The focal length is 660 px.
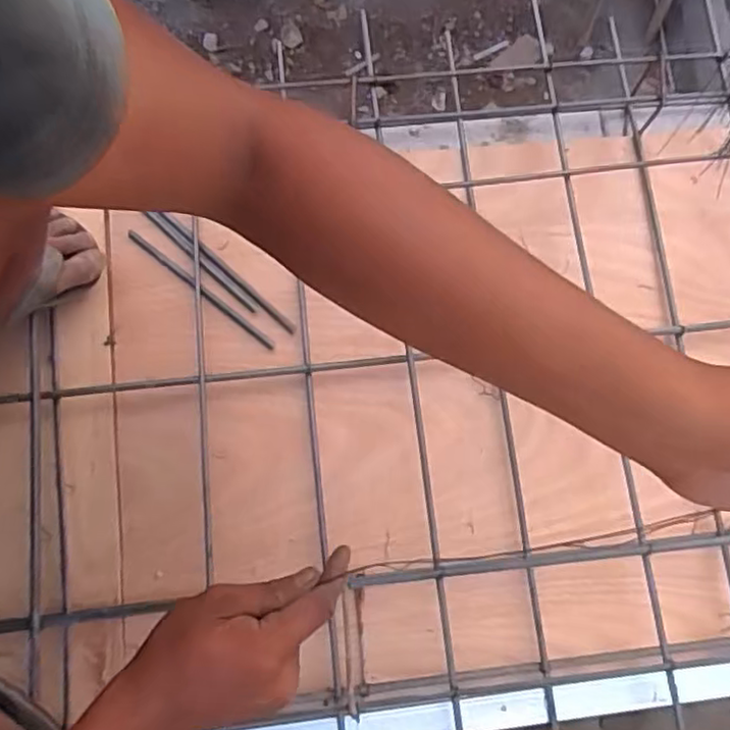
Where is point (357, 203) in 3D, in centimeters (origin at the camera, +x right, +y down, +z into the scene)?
(-0.3, -7.4, 30.1)

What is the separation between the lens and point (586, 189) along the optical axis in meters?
0.738

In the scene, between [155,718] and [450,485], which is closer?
[155,718]

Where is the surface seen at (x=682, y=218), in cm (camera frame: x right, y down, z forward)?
(37.4, -17.2, 78.0)

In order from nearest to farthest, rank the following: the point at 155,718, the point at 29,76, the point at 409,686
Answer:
the point at 29,76, the point at 155,718, the point at 409,686

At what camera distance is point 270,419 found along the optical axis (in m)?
0.696

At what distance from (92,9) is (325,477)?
51.9 cm

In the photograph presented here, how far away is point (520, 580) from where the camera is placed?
674mm

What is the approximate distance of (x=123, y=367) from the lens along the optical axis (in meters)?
0.696

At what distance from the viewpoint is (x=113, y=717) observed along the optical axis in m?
0.367

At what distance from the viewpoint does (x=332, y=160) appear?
0.304 metres

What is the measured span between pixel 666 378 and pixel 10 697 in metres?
0.574

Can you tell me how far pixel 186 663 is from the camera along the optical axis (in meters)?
0.373

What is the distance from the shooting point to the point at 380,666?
64.4cm

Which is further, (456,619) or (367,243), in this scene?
(456,619)

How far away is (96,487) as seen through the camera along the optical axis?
67.0 cm

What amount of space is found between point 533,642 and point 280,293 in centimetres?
44.4

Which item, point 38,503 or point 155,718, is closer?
point 155,718

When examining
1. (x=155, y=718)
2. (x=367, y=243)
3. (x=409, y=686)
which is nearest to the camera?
(x=367, y=243)

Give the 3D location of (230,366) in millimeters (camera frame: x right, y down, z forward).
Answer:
(-141, 2, 694)

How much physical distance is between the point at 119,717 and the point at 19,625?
0.293 metres

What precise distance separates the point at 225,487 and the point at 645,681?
1.492 ft

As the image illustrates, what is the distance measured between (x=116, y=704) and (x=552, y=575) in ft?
1.474
